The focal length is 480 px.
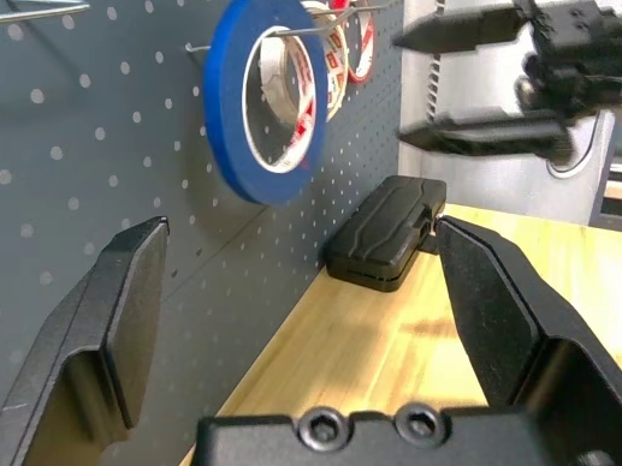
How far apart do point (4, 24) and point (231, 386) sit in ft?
0.99

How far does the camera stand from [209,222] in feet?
1.04

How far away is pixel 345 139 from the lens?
532 millimetres

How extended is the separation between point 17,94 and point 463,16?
0.29 meters

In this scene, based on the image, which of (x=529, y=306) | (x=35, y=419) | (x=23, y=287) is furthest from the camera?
(x=23, y=287)

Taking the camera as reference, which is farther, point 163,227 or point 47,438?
point 163,227

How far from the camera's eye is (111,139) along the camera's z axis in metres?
0.22

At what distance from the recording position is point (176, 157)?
27.2 centimetres

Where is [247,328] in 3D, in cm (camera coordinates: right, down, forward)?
(-5.4, 8.0, 39.5)

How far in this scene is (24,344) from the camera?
200 mm

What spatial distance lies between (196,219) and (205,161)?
0.123 feet

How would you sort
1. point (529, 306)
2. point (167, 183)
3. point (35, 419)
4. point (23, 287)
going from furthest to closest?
point (167, 183) > point (23, 287) > point (529, 306) > point (35, 419)

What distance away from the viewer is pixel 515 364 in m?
0.09

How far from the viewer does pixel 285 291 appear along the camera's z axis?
0.46 m

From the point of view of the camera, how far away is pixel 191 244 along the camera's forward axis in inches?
11.86

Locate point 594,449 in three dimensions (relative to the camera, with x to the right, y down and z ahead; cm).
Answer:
(4.6, 3.5, 7.9)

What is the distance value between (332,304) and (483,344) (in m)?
0.39

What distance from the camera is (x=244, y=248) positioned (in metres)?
0.36

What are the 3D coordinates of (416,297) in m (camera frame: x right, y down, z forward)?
(0.112, 0.068, 0.511)

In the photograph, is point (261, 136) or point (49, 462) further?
point (261, 136)

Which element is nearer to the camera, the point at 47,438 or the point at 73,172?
the point at 47,438

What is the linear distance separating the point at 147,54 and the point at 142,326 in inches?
7.18
